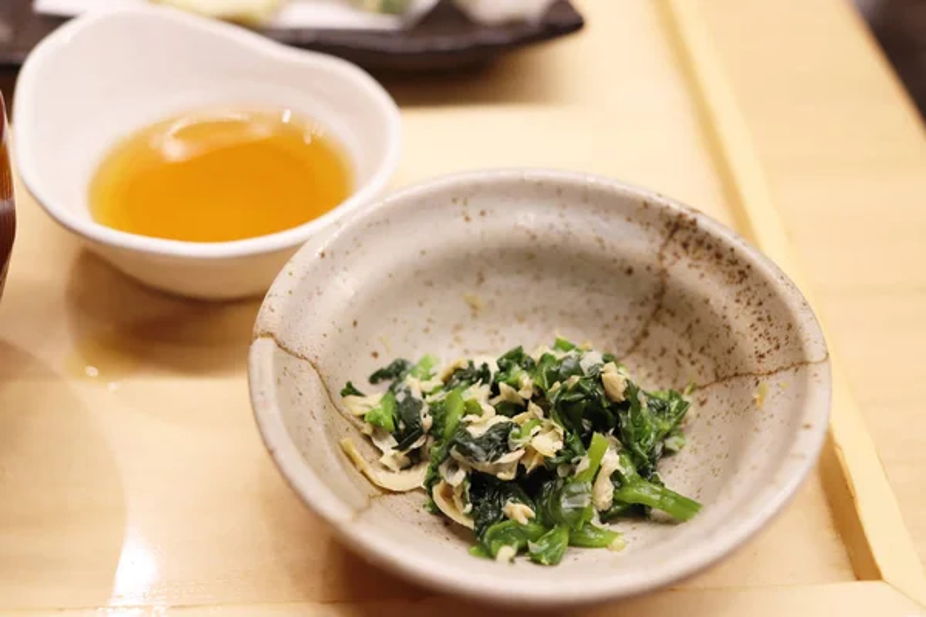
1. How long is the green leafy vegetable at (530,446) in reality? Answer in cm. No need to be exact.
7
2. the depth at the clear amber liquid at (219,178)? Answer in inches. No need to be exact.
13
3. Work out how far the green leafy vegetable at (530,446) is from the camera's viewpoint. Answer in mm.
241
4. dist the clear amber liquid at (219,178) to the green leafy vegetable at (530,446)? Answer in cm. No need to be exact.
13
